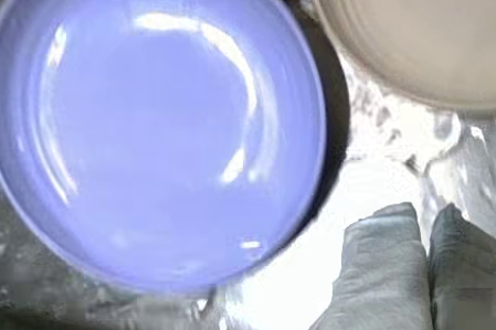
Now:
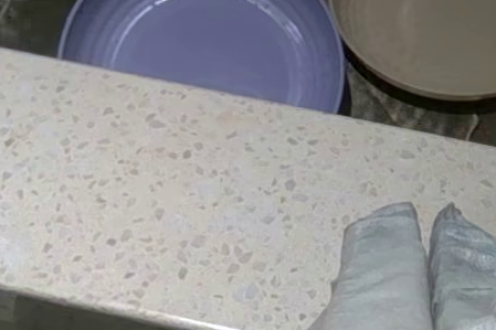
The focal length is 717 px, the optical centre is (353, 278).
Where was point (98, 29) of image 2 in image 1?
[19, 85]
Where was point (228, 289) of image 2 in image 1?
out of view
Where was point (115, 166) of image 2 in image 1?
out of view
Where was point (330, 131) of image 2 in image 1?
out of view
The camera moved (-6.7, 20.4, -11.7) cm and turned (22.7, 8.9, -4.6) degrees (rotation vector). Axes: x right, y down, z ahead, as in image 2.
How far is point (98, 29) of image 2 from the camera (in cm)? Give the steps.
Same point in image 1: (19, 85)
Lens distortion: small
Corrected for the turn = (19, 85) rotated by (-22.7, -8.9, 4.6) degrees = (-108, 338)
Disparity in y = 338 - 29 = 309 px
Pixels from centre = 338 - 278 = 60 px
Depth = (focal length * move down - pixels from centre * move ahead) / disparity = (717 * 20.4 - 60 * (-11.7)) / 309 = (14626.8 - (-702)) / 309 = 15328.8 / 309 = 49.6 cm
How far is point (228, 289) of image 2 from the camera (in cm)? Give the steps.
Same point in image 1: out of view, so can't triangulate
Estimated depth ≈ 24.7 cm
